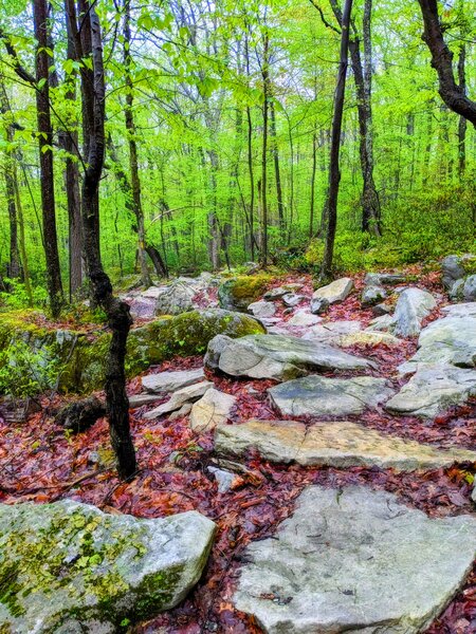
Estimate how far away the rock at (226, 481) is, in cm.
310.4
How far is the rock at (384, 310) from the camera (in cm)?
746.5
